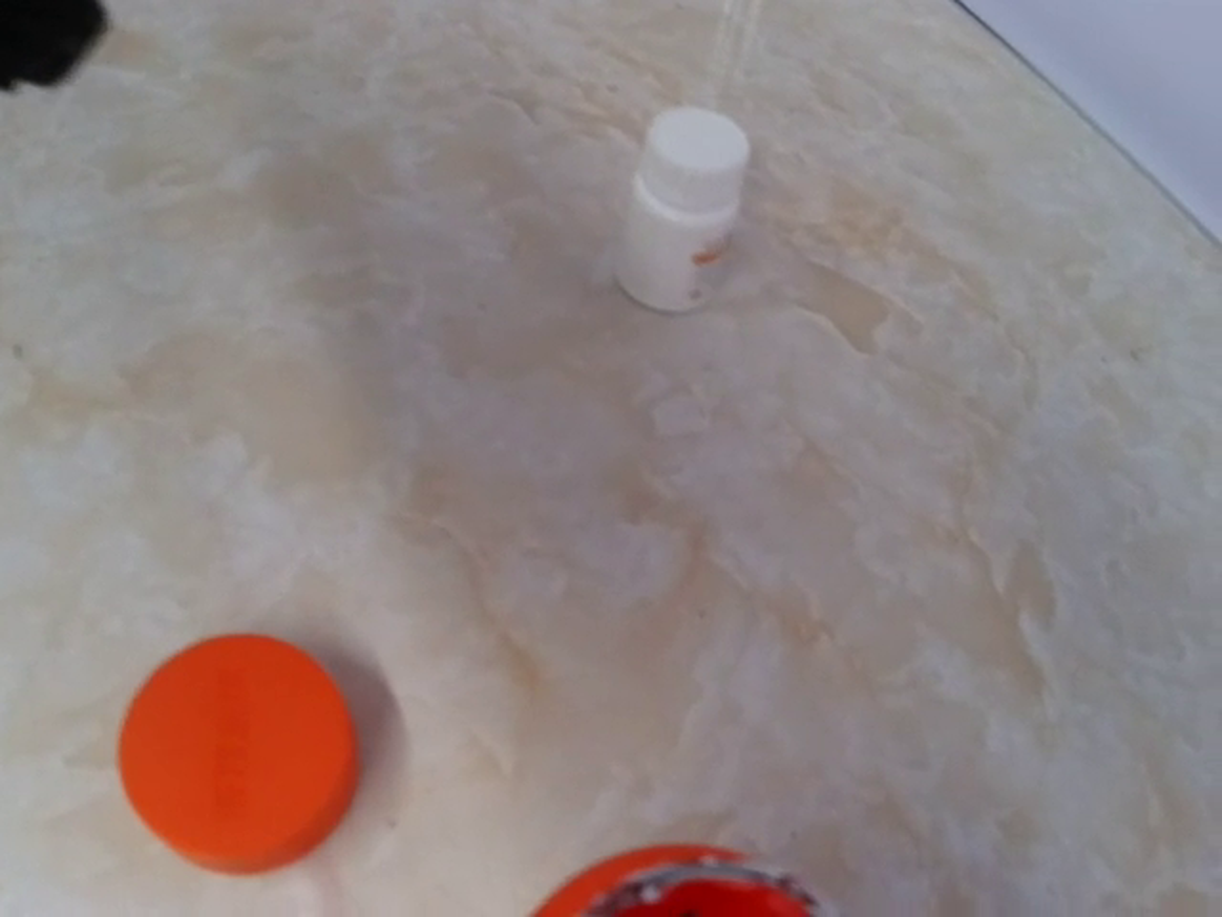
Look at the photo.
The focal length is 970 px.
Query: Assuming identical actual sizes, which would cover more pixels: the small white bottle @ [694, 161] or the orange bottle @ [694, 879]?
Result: the orange bottle
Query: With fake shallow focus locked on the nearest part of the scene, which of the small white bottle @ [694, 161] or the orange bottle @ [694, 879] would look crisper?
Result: the orange bottle
